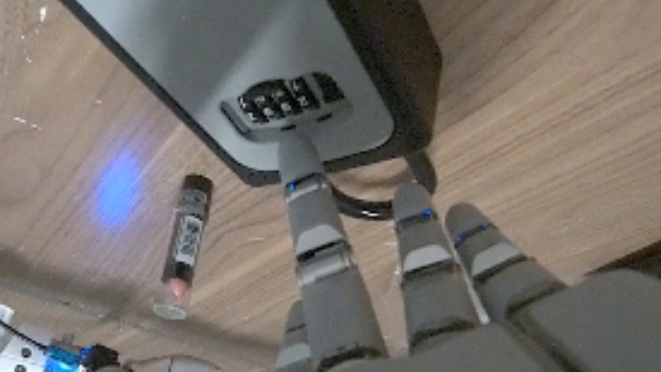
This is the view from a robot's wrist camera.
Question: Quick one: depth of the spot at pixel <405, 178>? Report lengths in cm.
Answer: 28.7 cm.

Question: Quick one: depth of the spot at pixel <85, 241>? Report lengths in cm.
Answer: 40.0 cm.

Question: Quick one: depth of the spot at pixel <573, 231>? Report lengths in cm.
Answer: 32.1 cm.

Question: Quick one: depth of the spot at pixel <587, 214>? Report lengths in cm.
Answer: 30.5 cm.

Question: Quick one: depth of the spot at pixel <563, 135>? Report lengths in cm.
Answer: 25.4 cm.

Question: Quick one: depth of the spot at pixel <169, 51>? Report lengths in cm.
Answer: 17.5 cm.

